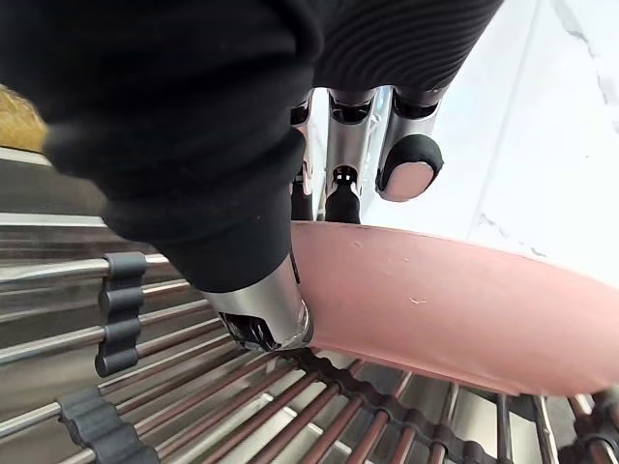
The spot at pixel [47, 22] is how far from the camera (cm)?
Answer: 3.5 cm
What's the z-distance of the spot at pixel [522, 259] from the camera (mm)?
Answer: 85 mm
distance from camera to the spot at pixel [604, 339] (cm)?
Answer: 9.1 cm
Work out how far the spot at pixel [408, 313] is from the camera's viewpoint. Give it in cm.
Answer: 9.5 cm
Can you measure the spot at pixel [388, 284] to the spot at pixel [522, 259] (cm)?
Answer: 3.9 cm
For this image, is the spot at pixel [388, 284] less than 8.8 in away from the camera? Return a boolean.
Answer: true
